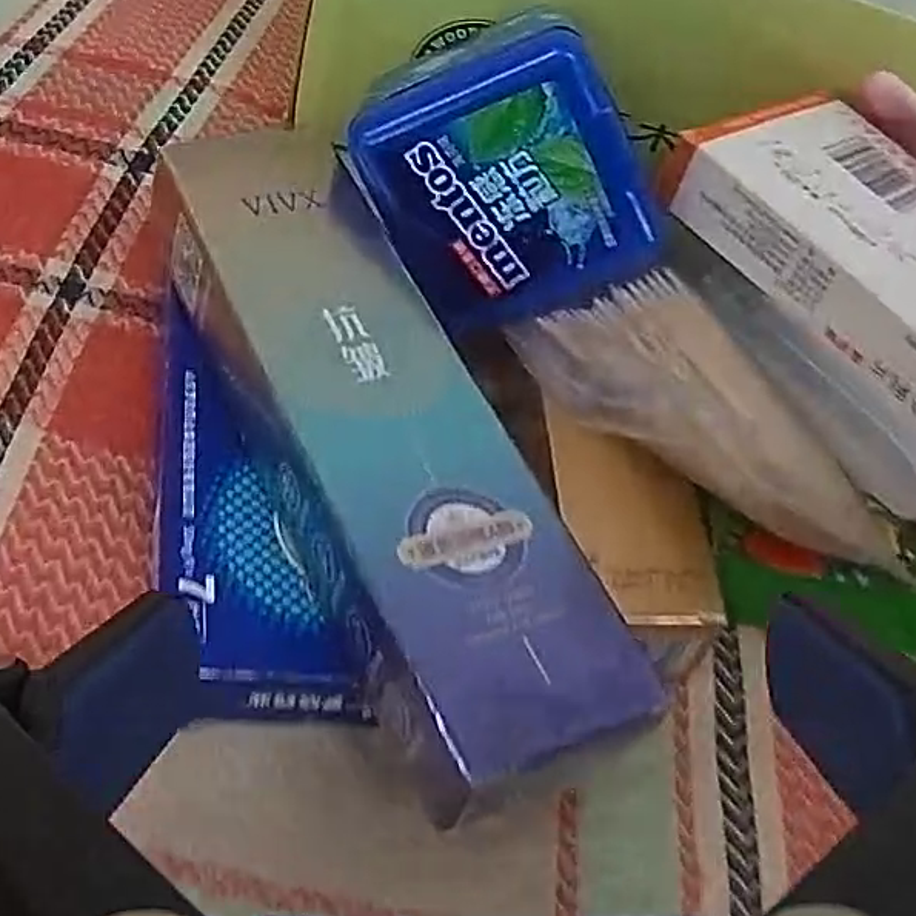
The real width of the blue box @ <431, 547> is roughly 4.1 cm.
